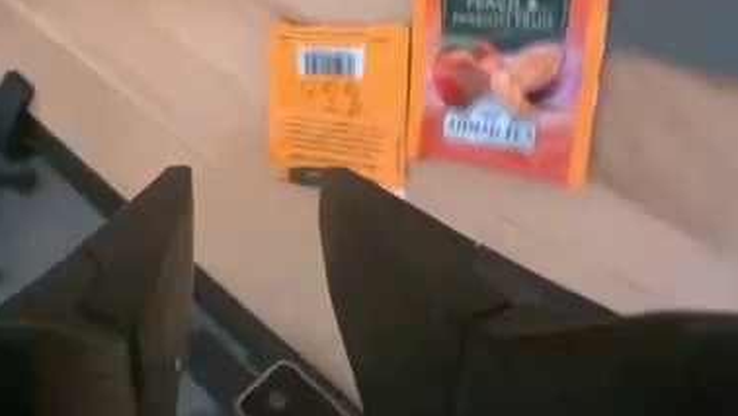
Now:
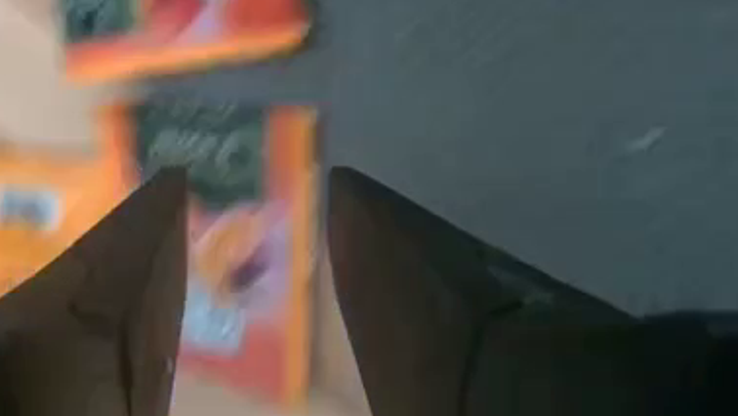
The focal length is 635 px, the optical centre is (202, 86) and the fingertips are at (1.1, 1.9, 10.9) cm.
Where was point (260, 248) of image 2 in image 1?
[554, 76]
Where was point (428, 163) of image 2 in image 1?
[717, 8]
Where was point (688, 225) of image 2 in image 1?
out of view
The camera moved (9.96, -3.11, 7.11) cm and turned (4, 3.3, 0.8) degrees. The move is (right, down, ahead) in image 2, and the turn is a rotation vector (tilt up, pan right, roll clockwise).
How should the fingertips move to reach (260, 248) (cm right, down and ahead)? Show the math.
In image 1: (554, 76)
Lens distortion: small
Without the rotation = (554, 76) rotated by (-4, -3.3, -0.8) degrees = (508, 115)
Shift in x = 508 − 260 = 248 px
Pixels from centre = 508 − 202 = 306 px
Depth = (focal length × move right − pixels from centre × move ahead) ÷ shift = (635 × 9.96 − 306 × 7.11) ÷ 248 = (6324.6 − 2175.66) ÷ 248 = 4148.94 ÷ 248 = 16.7 cm
Right of the camera = (x − centre x) × depth ÷ focal length = (260 − 202) × 16.7 ÷ 635 = 1.5 cm
Down from the camera = (y − centre y) × depth ÷ focal length = (248 − 86) × 16.7 ÷ 635 = 4.3 cm
Offset = (right, down, depth) − fingertips = (1.5, 4.3, 16.7) − (1.1, 1.9, 10.9) = (0.4, 2.4, 5.8) cm
Between the fingers? no
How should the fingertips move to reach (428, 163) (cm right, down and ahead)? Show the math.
In image 1: (717, 8)
Lens distortion: small
Without the rotation = (717, 8) rotated by (-4, -3.3, -0.8) degrees = (655, 49)
Shift in x = 655 − 428 = 227 px
Pixels from centre = 655 − 202 = 453 px
Depth = (focal length × move right − pixels from centre × move ahead) ÷ shift = (635 × 9.96 − 453 × 7.11) ÷ 227 = (6324.6 − 3220.83) ÷ 227 = 3103.77 ÷ 227 = 13.7 cm
Right of the camera = (x − centre x) × depth ÷ focal length = (428 − 202) × 13.7 ÷ 635 = 4.9 cm
Down from the camera = (y − centre y) × depth ÷ focal length = (163 − 86) × 13.7 ÷ 635 = 1.7 cm
Offset = (right, down, depth) − fingertips = (4.9, 1.7, 13.7) − (1.1, 1.9, 10.9) = (3.8, -0.2, 2.8) cm
Between the fingers? no
